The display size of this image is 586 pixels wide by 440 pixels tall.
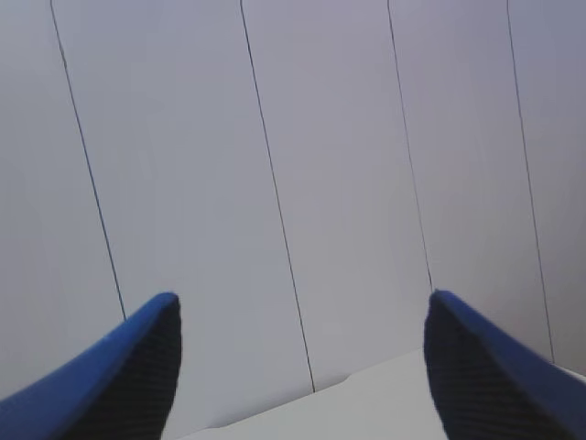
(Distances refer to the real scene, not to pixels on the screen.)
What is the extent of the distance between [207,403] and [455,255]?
0.781 m

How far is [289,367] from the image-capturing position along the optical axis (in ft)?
3.771

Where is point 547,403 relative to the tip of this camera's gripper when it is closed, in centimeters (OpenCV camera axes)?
(3.6, -0.2, -5.1)

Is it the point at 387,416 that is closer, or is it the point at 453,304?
the point at 453,304

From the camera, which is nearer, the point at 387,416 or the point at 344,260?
the point at 387,416

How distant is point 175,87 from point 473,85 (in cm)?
82.7

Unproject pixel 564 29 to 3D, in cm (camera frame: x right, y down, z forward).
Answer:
(82.2, -53.4, 137.8)

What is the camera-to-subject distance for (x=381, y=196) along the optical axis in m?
1.208

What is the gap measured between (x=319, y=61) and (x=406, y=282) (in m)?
0.638

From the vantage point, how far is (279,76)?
1084mm

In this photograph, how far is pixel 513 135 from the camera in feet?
4.413

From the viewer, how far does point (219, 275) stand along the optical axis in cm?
106.7

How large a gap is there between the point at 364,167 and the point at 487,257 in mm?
490

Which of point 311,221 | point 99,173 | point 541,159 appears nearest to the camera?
point 99,173

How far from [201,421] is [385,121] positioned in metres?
0.877

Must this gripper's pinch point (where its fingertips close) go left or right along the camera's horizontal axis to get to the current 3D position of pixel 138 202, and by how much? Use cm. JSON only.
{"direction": "left", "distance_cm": 34.2}

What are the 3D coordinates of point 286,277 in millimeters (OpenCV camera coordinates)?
(-19, 180, 1128)

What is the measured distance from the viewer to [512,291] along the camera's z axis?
138.6cm

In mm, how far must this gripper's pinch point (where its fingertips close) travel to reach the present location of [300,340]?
1081

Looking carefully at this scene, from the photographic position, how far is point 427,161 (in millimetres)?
1250

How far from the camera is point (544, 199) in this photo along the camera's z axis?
1.404 m

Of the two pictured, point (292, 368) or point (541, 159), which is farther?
point (541, 159)

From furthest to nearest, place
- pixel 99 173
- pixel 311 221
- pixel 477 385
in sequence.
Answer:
pixel 311 221
pixel 99 173
pixel 477 385

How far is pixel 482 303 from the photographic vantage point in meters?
1.351

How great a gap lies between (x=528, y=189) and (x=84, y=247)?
1238 mm

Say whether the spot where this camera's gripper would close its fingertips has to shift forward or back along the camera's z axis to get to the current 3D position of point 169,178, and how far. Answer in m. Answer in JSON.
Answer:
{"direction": "forward", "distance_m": 0.889}

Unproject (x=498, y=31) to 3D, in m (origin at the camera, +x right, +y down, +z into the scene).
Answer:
(0.586, -0.497, 1.299)
